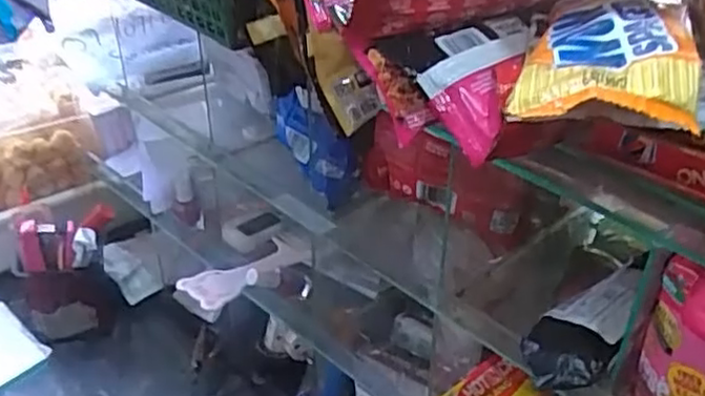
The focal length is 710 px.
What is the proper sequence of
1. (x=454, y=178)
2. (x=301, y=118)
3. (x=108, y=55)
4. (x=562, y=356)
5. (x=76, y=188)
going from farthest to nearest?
(x=76, y=188) → (x=108, y=55) → (x=301, y=118) → (x=454, y=178) → (x=562, y=356)

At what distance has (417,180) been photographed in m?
0.512

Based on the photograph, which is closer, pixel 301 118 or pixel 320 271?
pixel 301 118

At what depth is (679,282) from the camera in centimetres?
33.0

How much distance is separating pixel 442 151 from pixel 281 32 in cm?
13.5

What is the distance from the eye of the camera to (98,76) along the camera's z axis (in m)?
0.711

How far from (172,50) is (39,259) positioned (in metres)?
0.242

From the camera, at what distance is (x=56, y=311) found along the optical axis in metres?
0.774

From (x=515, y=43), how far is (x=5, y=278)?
0.654 metres

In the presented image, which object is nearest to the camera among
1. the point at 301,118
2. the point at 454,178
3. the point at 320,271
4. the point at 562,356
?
the point at 562,356

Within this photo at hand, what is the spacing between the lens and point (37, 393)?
71.5 cm

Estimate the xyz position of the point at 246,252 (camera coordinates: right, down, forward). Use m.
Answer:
(-0.101, 0.055, 0.711)

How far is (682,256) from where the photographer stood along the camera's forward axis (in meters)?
0.327

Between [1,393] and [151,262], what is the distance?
0.646 feet

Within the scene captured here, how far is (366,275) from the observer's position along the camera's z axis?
0.660 m

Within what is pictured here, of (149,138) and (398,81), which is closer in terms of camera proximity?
(398,81)

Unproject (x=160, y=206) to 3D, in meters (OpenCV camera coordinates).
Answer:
(-0.186, 0.010, 0.732)

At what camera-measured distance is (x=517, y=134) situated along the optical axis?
35.7 cm

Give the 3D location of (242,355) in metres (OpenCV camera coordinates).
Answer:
(-0.111, 0.164, 0.742)

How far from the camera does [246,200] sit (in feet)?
2.387

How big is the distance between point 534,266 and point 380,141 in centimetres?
14.9

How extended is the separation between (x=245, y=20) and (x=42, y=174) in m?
0.462

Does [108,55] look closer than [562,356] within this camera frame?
No
